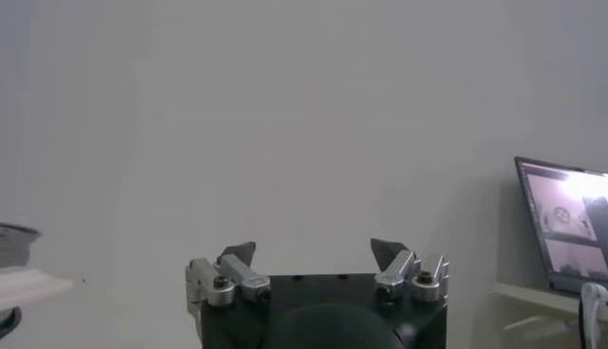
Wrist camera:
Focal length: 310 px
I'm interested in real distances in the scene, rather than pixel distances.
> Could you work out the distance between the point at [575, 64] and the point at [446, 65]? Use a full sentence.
The 3D distance between the point at [575, 64] and the point at [446, 65] comes to 35 centimetres.
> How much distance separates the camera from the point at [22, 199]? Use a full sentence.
In camera coordinates, the point at [22, 199] has a depth of 53 centimetres.
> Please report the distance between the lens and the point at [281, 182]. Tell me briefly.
The point at [281, 182] is at a depth of 61 centimetres.
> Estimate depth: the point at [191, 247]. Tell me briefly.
The depth at the point at [191, 247] is 56 centimetres.
